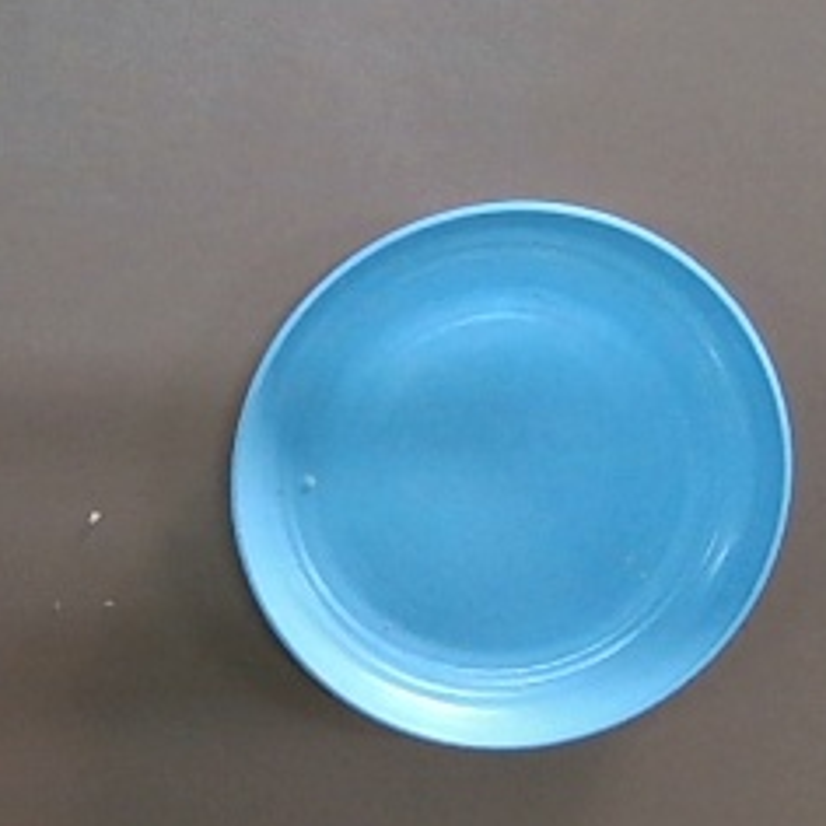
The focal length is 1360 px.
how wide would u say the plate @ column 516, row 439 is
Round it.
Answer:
about 0.20 meters
